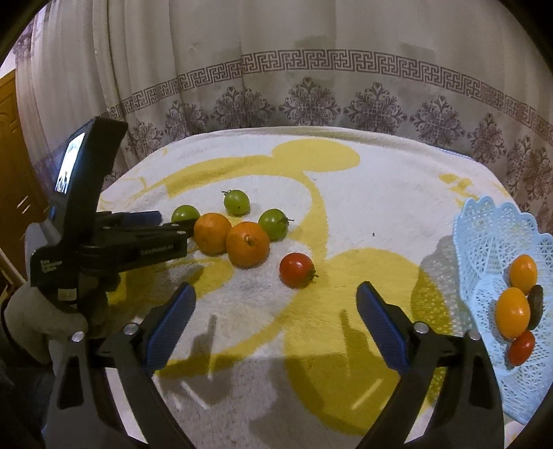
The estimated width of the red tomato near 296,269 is 1 inch.
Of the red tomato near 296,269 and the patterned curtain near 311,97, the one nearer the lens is the red tomato.
